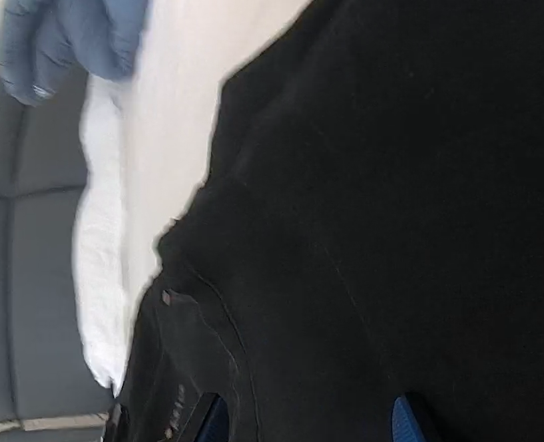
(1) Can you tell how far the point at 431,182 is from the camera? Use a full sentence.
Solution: The distance between the lens and the point at 431,182 is 3.8 inches.
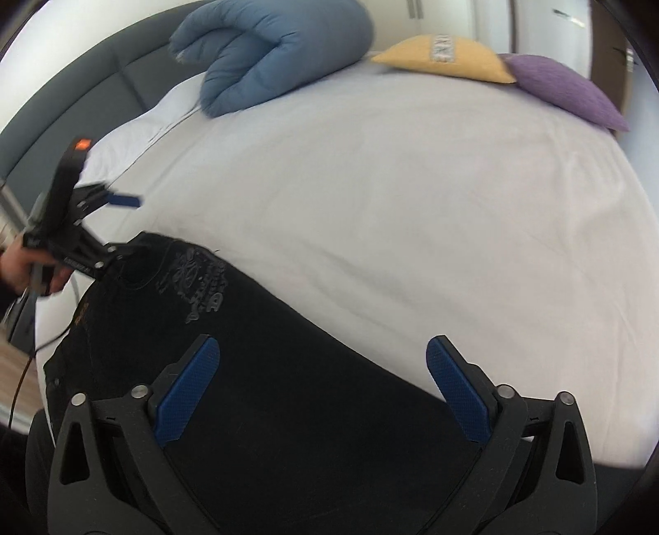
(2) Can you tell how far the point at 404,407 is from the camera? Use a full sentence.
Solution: The distance between the lens and the point at 404,407 is 5.7 inches.
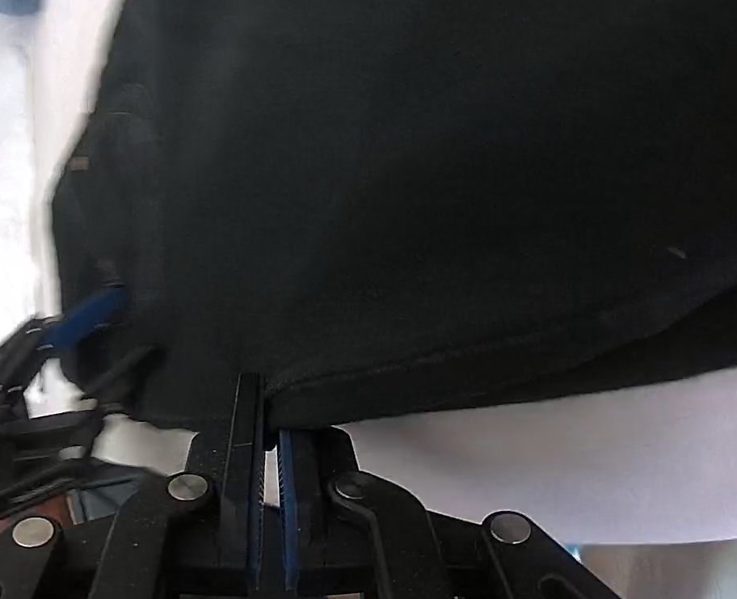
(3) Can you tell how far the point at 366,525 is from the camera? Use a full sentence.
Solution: The distance between the lens and the point at 366,525 is 3.1 inches.
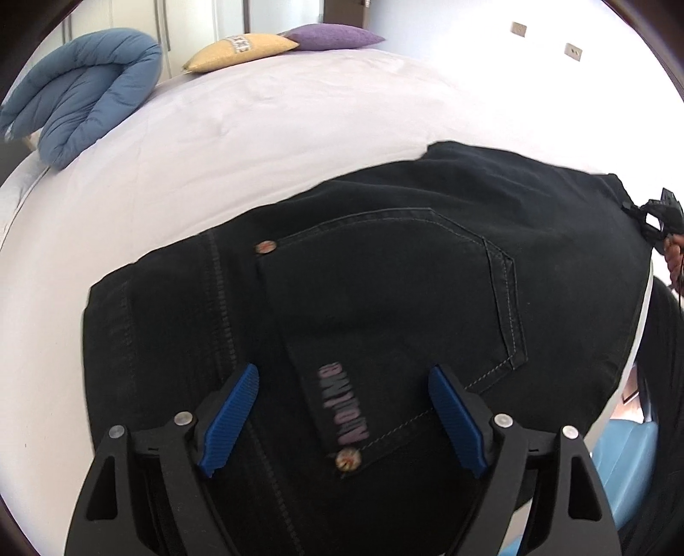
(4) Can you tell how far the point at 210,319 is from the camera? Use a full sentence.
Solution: The distance between the lens and the point at 210,319 is 5.2 inches.
